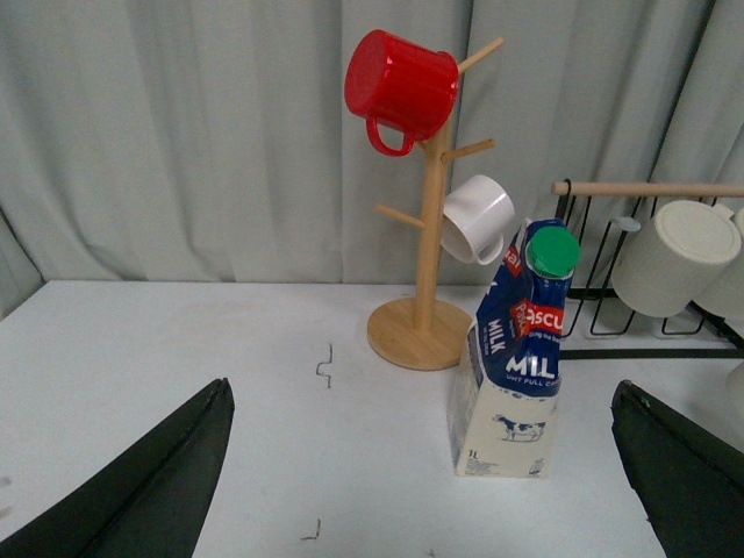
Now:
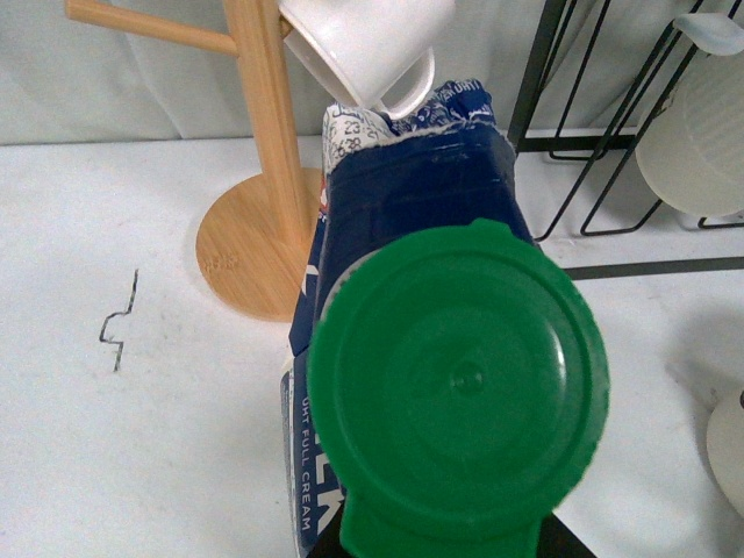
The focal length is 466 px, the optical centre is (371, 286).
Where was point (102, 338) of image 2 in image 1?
[318, 373]
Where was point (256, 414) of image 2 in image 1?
[413, 411]
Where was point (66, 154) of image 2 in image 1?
[277, 287]
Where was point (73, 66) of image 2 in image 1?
[308, 239]
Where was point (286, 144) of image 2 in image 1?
[434, 271]
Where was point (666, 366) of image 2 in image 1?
hidden
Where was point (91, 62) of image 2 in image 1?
[318, 237]
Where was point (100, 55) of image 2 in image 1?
[324, 234]
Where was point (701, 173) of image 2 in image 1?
[643, 289]
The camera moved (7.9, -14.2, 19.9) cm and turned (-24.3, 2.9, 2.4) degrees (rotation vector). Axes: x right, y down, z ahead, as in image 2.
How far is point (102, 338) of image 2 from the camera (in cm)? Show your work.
Match in image 1: (318, 373)
Lens distortion: small
With the camera's turn undone = (318, 373) rotated by (24.3, -2.9, -2.4) degrees = (292, 175)
Parallax in x = 292 - 102 = 190 px
Pixels from centre = 292 - 371 = -79 px
Depth = (focal length * move right - pixels from centre * move ahead) / parallax = (466 * 7.9 - (-79) * 19.9) / 190 = (3681.4 - (-1572.1)) / 190 = 5253.5 / 190 = 27.6 cm
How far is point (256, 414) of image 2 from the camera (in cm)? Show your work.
Match in image 1: (413, 411)
Lens distortion: small
With the camera's turn undone = (413, 411) rotated by (24.3, -2.9, -2.4) degrees = (389, 208)
Parallax in y = 208 - 414 = -206 px
Pixels from centre = 208 - 286 = -78 px
Depth = (focal length * move down - pixels from centre * move ahead) / parallax = (466 * (-14.2) - (-78) * 19.9) / (-206) = (-6617.2 - (-1552.2)) / (-206) = -5065 / (-206) = 24.6 cm
